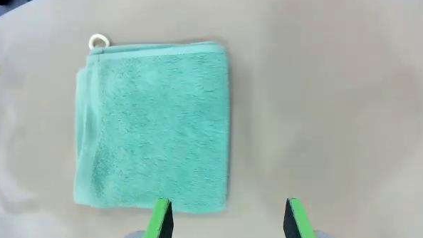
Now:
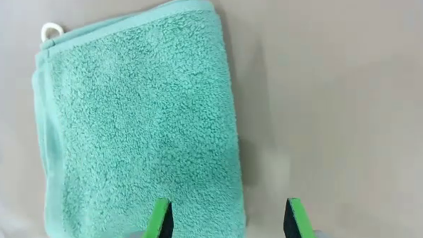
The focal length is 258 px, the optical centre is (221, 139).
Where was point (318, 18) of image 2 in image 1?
[289, 64]
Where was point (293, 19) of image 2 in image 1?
[273, 63]
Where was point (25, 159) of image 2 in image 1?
[53, 137]
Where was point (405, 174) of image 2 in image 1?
[342, 172]
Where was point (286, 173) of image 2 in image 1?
[258, 162]
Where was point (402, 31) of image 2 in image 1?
[346, 76]
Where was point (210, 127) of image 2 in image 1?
[213, 125]
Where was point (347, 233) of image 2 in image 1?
hidden
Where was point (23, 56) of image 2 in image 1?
[69, 54]
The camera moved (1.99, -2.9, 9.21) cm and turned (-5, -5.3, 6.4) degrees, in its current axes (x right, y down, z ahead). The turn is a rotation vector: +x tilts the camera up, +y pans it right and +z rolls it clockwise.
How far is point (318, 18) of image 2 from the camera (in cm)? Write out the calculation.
Same point in image 1: (289, 64)
Lens distortion: too large to triangulate
Depth ≈ 14.9 cm
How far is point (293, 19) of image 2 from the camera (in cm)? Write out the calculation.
Same point in image 1: (273, 63)
Lens distortion: too large to triangulate
Depth ≈ 15.2 cm
